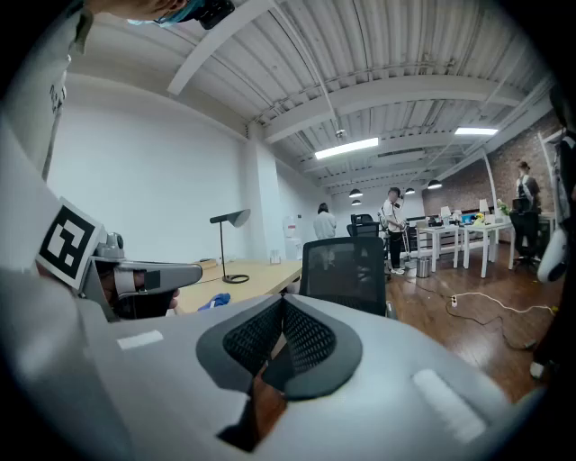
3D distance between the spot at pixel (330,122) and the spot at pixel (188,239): 298 cm
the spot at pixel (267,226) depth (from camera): 196 cm
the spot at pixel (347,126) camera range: 226 cm
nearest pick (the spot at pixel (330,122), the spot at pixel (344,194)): the spot at pixel (330,122)
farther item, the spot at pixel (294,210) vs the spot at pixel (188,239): the spot at pixel (294,210)
